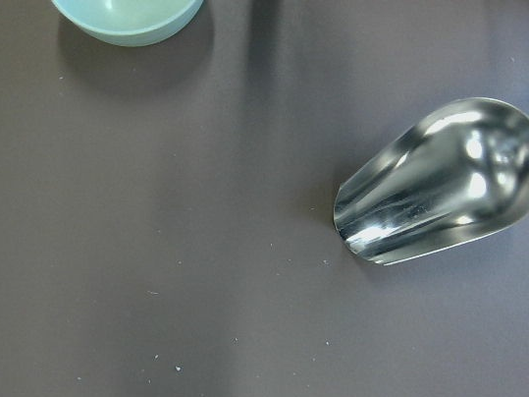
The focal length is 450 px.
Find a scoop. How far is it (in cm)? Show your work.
Position in the image: (447, 186)
Edges: (417, 123), (454, 246)
Span in the image = √((454 − 417)² + (246 − 123)²) = 128 px
Physical span ≈ 9.5 cm
Distance from the camera = focal length × physical span ÷ span in the image = 450 × 9.5 ÷ 128 = 33.4 cm
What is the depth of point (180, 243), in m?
0.369
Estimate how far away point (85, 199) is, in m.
0.377
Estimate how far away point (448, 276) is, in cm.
35.3
